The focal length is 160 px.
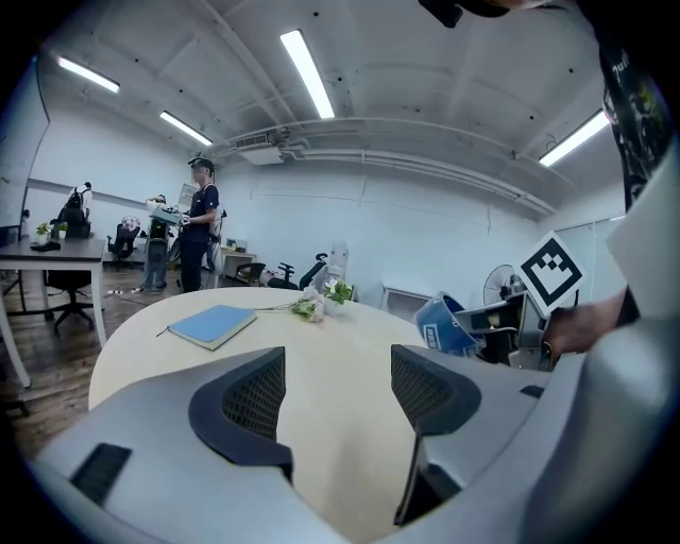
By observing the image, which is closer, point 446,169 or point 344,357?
point 344,357

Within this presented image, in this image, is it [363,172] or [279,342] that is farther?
[363,172]

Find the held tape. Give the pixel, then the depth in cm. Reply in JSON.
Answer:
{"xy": [443, 324], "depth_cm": 15.9}

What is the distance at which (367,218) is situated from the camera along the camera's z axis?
2.883 metres

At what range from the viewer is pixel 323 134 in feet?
8.284

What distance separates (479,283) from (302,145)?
4.291 meters

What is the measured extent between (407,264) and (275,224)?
9.210ft

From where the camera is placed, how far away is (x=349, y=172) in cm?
295.3

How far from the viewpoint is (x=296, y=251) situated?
317.3 cm

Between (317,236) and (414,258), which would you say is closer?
(414,258)

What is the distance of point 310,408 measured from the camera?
0.671 feet

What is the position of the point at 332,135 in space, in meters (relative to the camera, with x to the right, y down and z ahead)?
(-0.160, -2.649, 2.540)

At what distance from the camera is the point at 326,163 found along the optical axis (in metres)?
3.050

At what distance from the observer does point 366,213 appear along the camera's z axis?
2.886m

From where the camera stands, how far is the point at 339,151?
8.022ft

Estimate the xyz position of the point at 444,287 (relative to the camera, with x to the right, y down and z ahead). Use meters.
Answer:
(1.870, 0.260, 2.590)

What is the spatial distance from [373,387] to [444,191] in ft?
11.399

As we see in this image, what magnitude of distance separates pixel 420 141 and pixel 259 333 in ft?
12.007
